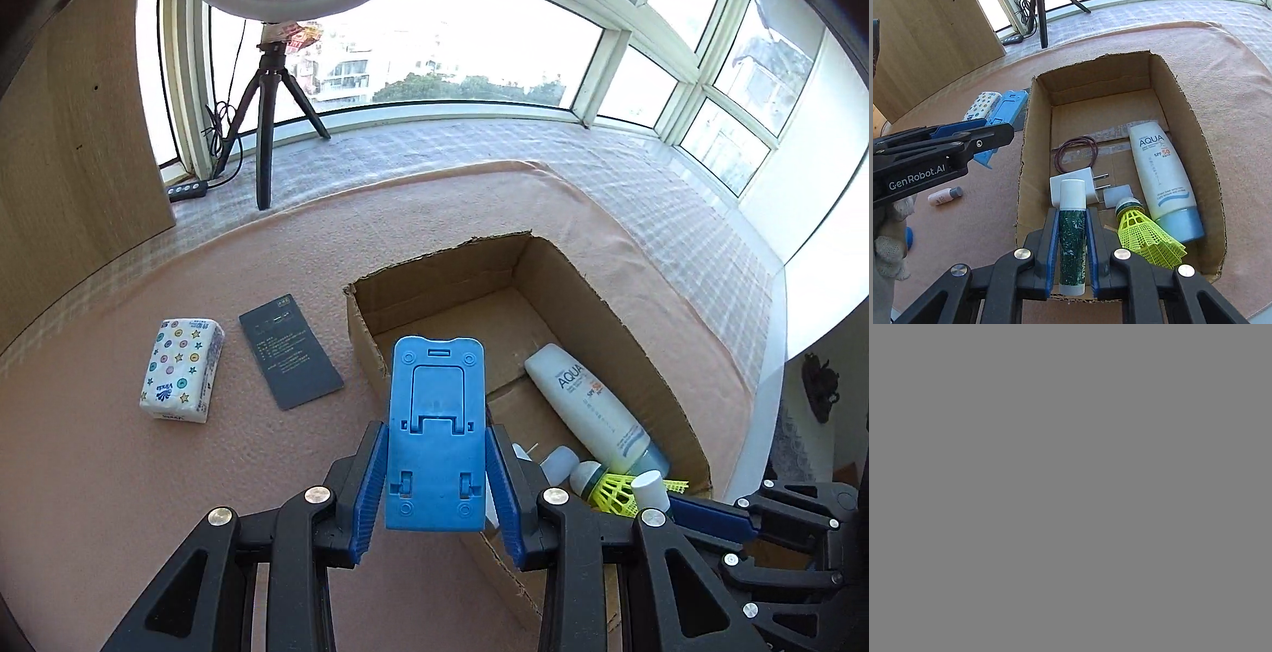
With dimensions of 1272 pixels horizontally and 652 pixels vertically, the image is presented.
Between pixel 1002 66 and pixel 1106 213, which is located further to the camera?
pixel 1002 66

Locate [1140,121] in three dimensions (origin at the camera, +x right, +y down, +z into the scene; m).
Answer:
(0.087, -0.052, 0.254)

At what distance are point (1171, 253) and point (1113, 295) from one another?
0.090 metres

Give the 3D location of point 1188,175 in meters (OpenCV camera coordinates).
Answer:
(0.121, 0.014, 0.193)

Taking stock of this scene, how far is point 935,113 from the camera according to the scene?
1.481 ft

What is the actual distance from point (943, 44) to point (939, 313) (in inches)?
23.28

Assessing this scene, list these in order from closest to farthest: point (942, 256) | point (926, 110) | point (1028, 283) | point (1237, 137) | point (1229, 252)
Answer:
1. point (1028, 283)
2. point (1229, 252)
3. point (1237, 137)
4. point (942, 256)
5. point (926, 110)

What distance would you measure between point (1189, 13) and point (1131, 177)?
1.590 ft

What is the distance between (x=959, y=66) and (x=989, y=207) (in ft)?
1.423

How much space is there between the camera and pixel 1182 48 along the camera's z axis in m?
0.307

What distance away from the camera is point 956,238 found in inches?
10.23

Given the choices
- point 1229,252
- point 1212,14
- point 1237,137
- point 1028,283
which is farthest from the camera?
point 1212,14

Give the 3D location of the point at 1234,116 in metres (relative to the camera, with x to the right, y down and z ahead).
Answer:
(0.227, -0.062, 0.222)

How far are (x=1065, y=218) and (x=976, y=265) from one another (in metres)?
0.204

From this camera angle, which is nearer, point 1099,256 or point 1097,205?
point 1099,256

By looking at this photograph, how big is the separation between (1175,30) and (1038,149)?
0.383 metres

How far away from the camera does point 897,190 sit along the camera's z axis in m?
0.074

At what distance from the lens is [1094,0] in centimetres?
46.8

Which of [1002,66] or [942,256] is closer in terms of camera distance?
[942,256]

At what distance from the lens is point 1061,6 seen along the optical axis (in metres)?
0.490

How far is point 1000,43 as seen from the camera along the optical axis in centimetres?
45.0

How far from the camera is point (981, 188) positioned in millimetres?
287

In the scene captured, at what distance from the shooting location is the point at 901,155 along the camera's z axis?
85 millimetres
